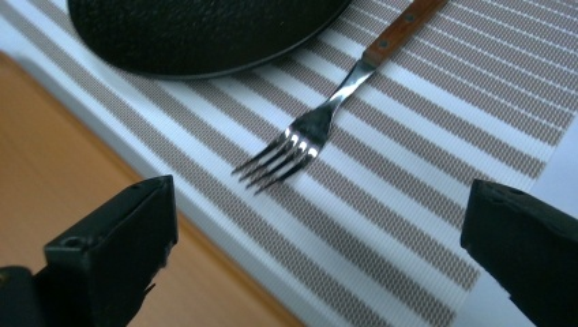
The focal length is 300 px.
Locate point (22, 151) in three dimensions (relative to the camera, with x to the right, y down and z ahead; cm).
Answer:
(-16.7, -0.8, 18.5)

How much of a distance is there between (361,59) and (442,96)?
51mm

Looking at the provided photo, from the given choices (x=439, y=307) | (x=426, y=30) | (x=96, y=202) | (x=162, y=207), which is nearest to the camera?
(x=162, y=207)

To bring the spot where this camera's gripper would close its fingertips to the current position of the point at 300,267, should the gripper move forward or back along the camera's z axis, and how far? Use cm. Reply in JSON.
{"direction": "forward", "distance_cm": 3.4}

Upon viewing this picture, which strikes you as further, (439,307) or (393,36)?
(393,36)

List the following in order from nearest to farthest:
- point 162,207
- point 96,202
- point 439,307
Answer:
point 162,207 < point 439,307 < point 96,202

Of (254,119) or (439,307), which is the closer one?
(439,307)

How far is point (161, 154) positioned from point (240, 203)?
59 mm

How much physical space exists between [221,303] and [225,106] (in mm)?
111

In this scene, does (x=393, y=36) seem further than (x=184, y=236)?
Yes

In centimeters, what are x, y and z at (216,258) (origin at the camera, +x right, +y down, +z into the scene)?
(-3.6, 4.7, 14.7)

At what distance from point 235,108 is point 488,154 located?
145mm

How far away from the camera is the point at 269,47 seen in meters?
0.171

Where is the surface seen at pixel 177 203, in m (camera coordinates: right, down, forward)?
(-0.062, 0.022, 0.166)

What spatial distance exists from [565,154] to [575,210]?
29mm

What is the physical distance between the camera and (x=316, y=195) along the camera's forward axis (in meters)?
0.159

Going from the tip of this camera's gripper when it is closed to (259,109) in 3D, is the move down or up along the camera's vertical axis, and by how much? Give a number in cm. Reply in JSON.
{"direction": "up", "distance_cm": 4.2}

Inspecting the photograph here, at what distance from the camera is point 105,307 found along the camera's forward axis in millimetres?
59

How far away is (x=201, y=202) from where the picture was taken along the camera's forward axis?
0.164 metres

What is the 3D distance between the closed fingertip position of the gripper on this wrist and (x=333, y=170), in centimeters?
5.3

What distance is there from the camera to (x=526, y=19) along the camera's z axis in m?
0.182

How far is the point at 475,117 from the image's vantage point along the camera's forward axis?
164 mm

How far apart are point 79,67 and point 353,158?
0.201 metres

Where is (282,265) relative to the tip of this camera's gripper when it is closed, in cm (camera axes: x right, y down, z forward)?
(-1.2, 4.2, 3.6)

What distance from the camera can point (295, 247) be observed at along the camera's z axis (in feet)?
0.494

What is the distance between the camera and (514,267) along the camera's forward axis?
0.073m

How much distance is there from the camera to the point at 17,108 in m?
0.198
